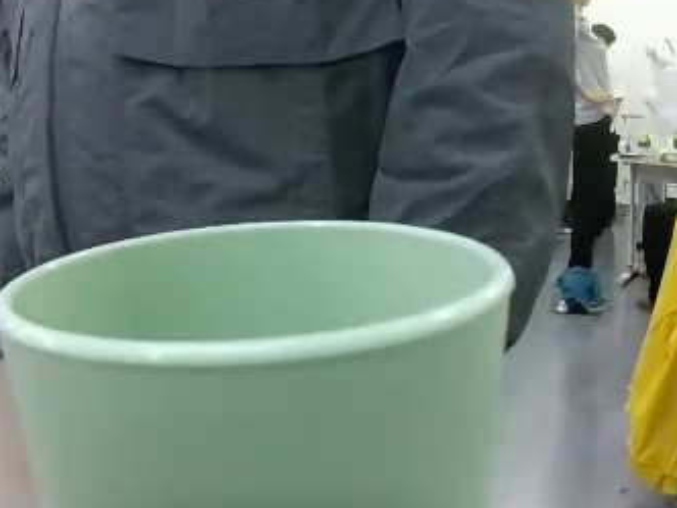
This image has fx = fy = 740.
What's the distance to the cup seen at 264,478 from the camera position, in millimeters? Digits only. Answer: 80
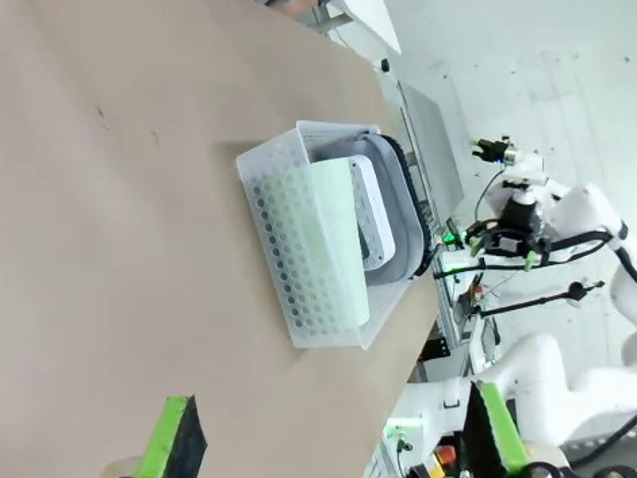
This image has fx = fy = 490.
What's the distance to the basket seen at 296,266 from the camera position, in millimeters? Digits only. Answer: 445
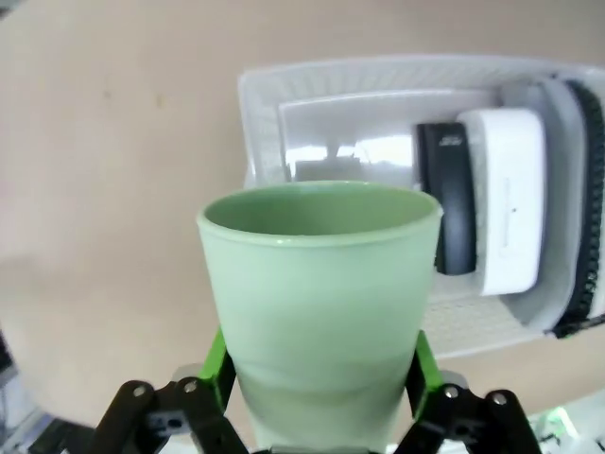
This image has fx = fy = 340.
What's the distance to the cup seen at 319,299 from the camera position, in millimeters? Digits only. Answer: 79
